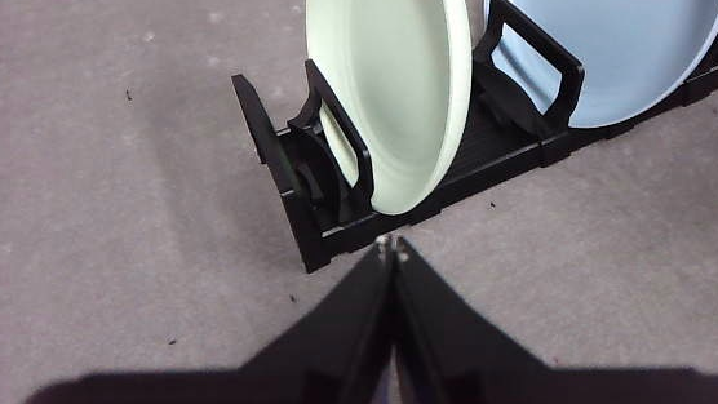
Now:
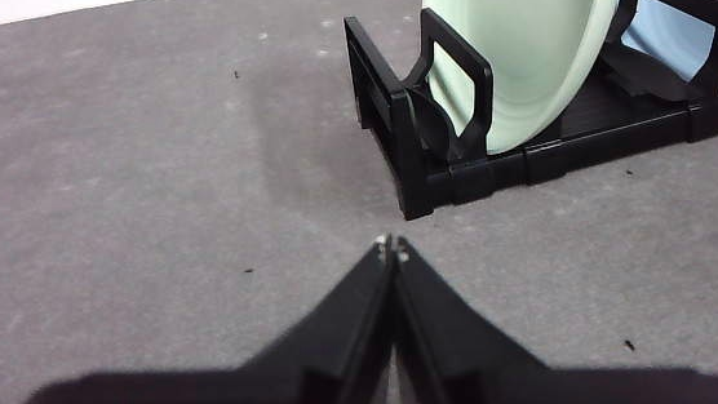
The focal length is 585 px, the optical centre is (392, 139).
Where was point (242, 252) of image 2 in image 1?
[164, 321]
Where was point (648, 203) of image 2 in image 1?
[506, 238]
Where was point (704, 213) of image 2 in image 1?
[547, 246]
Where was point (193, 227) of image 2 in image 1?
[114, 297]
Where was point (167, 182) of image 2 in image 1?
[80, 244]
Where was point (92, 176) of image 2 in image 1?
[4, 241]
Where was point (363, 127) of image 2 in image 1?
[262, 161]
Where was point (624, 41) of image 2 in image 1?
[493, 59]
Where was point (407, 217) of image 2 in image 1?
[308, 270]
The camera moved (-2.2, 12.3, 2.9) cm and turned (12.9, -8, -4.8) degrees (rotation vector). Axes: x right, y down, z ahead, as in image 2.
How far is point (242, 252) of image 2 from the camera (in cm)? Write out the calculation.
In image 1: (164, 321)
Lens distortion: small
Without the rotation = (164, 321) rotated by (-12.9, 8, 4.8) degrees = (216, 448)
Parallax in y = 448 − 252 = 196 px
Pixels from centre = 448 − 139 = 309 px
Depth = (focal length × move down − pixels from centre × move ahead) ÷ parallax = (585 × 12.3 − 309 × 2.9) ÷ 196 = (7195.5 − 896.1) ÷ 196 = 6299.4 ÷ 196 = 32.1 cm
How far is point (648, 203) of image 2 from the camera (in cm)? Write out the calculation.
In image 1: (506, 238)
Lens distortion: small
Without the rotation = (506, 238) rotated by (-12.9, 8, 4.8) degrees = (590, 403)
Parallax in y = 403 − 203 = 200 px
Pixels from centre = 403 − 139 = 264 px
Depth = (focal length × move down − pixels from centre × move ahead) ÷ parallax = (585 × 12.3 − 264 × 2.9) ÷ 200 = (7195.5 − 765.6) ÷ 200 = 6429.9 ÷ 200 = 32.1 cm
